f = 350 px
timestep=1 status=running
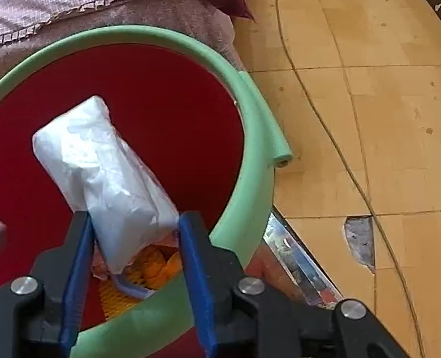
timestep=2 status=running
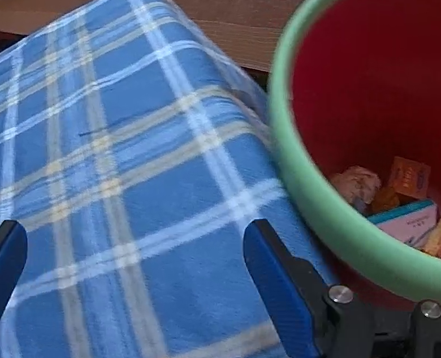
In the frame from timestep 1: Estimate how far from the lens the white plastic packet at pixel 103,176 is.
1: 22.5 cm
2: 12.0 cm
2
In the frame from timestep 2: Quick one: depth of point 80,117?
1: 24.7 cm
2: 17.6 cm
1
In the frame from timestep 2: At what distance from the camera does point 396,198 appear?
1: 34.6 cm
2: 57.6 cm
1
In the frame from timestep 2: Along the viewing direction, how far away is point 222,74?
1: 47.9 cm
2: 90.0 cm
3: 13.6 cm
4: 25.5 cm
4
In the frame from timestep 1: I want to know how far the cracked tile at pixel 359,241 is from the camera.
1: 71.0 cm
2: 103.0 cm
1
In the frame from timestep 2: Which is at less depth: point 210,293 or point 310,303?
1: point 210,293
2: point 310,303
2
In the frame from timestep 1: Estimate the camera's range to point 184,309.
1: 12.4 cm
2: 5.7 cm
1
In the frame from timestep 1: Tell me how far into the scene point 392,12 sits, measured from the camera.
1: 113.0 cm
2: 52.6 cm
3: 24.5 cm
1
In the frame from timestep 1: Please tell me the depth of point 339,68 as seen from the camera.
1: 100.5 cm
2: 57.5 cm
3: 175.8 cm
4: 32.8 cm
1
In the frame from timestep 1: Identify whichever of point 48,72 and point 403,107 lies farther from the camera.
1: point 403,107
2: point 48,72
1
